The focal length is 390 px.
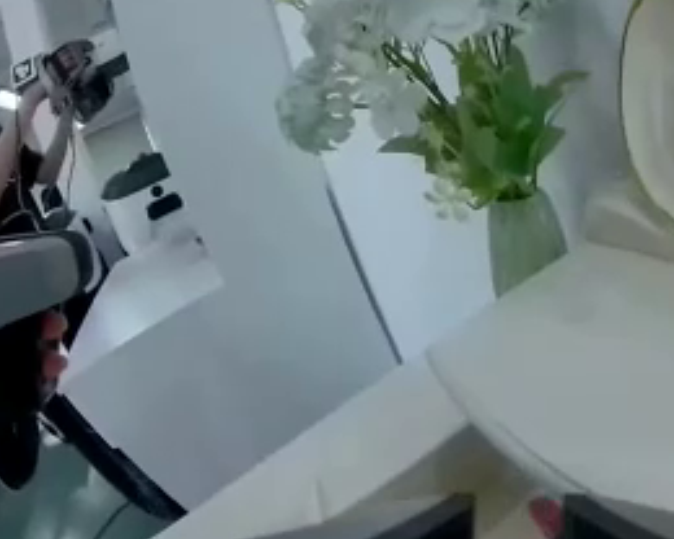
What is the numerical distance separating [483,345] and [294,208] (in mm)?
641

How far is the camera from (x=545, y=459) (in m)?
0.105

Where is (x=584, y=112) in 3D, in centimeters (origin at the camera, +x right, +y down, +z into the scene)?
(14.5, -10.4, 20.3)

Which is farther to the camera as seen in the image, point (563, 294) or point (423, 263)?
point (423, 263)

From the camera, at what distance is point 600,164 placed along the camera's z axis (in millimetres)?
206

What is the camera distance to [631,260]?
0.556ft

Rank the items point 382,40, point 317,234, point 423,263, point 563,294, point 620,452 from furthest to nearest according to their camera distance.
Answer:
point 317,234 > point 423,263 > point 563,294 > point 382,40 > point 620,452

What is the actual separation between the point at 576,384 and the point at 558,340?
0.029 m

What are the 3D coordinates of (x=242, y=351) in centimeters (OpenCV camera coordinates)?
(-18.8, 15.4, 80.2)

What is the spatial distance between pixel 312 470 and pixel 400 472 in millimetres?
129

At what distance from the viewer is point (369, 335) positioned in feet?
2.922

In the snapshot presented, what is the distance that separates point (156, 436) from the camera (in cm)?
77.7

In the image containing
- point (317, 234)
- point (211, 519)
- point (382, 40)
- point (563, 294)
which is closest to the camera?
point (382, 40)

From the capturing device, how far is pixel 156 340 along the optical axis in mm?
745

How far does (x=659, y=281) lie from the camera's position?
0.146 meters

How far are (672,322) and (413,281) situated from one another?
501 millimetres

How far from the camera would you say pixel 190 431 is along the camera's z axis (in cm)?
79.9

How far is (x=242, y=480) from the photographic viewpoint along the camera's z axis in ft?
0.959

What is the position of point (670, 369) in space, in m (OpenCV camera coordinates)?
(0.120, 0.037, 0.106)

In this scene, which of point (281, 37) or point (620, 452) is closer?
point (620, 452)

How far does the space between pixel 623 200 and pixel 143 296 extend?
3.221 ft

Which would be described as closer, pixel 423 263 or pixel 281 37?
pixel 423 263

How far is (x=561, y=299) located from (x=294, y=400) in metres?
0.770
